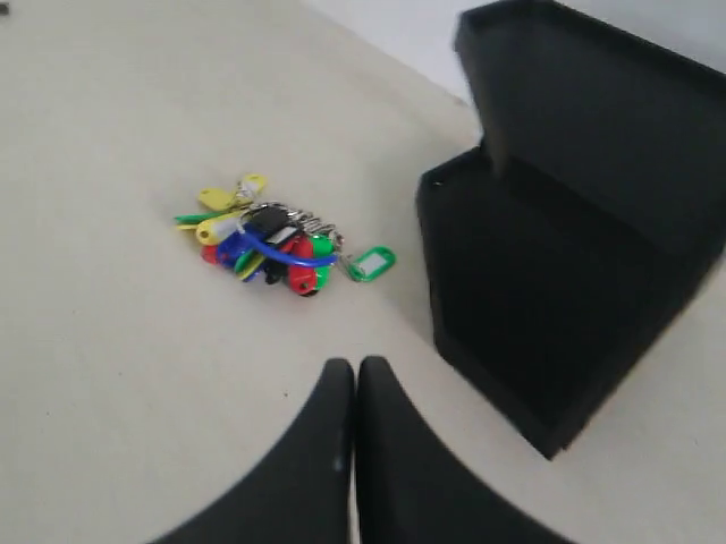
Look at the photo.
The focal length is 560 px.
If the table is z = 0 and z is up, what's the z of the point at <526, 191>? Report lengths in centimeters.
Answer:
16.9 cm
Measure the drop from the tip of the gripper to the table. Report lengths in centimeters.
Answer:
23.4 cm
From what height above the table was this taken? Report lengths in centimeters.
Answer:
33.8 cm
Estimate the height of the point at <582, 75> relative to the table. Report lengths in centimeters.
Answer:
17.7 cm
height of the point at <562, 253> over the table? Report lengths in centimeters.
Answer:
1.9 cm
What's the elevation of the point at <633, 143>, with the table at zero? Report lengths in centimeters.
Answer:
17.7 cm
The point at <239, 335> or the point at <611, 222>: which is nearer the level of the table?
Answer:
the point at <239, 335>
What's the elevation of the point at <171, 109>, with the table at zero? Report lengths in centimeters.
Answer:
0.0 cm
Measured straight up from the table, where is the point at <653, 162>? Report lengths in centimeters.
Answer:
17.8 cm
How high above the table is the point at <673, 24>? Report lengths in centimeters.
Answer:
18.6 cm
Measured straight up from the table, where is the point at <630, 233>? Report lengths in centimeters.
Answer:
18.0 cm
